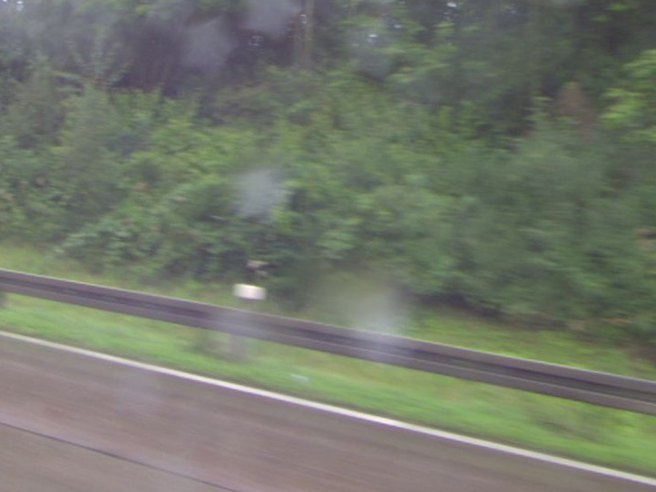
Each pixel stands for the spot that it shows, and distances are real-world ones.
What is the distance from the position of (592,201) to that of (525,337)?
103 inches

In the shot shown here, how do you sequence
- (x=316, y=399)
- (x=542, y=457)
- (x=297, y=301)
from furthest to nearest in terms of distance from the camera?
(x=297, y=301)
(x=316, y=399)
(x=542, y=457)

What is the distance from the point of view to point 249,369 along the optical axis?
10565mm

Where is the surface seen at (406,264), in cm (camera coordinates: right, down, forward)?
(120, 29, 1468)

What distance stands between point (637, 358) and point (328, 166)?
5.92 metres

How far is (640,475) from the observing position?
8607mm

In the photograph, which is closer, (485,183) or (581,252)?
(581,252)

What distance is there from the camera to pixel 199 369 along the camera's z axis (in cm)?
1051

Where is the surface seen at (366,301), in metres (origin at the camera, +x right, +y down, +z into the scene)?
(0.59, 0.91, 15.48)

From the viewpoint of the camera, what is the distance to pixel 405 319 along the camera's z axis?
48.5 ft

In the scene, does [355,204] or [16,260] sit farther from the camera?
[16,260]

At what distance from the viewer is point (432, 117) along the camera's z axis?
18.1 meters

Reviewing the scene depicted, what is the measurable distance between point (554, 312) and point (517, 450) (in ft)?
19.7

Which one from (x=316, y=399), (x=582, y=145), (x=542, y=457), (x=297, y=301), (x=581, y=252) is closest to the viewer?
(x=542, y=457)

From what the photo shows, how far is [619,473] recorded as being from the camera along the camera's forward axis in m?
8.49

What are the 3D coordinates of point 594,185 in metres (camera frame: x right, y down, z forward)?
(4.31, -0.96, 15.80)

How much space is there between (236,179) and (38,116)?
659 centimetres

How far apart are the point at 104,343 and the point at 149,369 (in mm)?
1123

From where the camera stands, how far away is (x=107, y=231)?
1745 cm

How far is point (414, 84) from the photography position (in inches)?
860

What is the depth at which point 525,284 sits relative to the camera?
14632 mm

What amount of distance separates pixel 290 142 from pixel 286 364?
7.22 metres

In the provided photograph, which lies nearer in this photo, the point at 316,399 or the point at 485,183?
the point at 316,399
